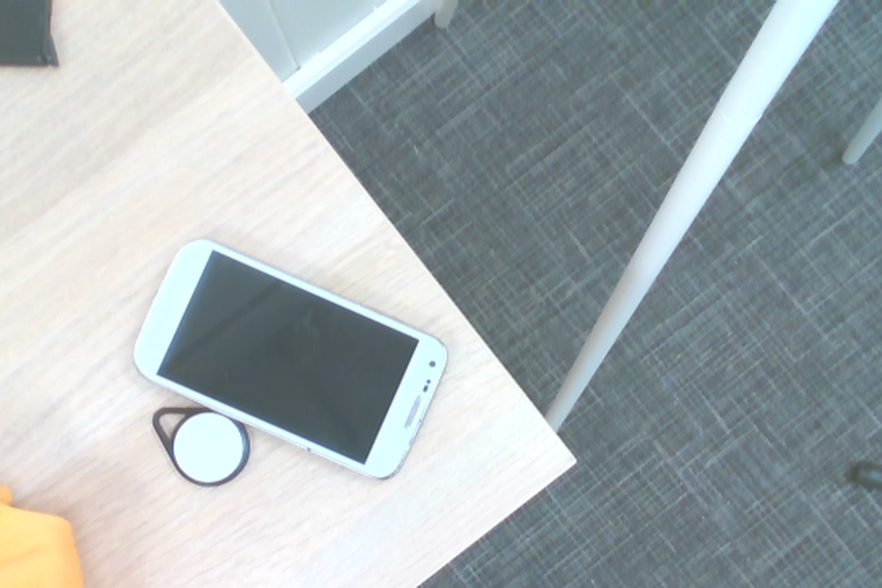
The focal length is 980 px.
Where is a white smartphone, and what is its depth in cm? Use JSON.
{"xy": [293, 359], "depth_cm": 43.2}
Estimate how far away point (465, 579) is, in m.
1.125
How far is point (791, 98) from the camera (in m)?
1.167
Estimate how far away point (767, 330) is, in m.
1.149
